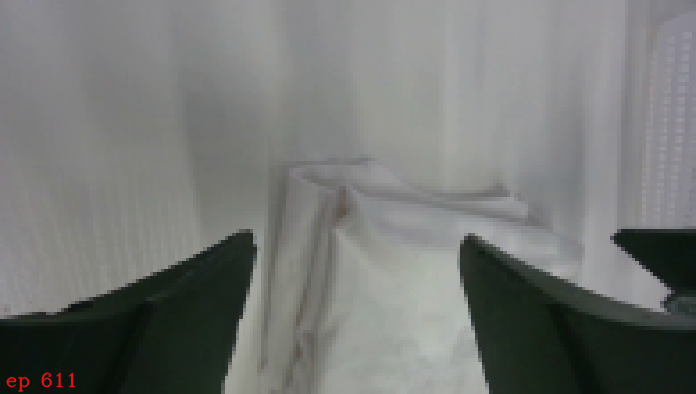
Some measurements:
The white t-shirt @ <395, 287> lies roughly 0.084 m from the fingertips.
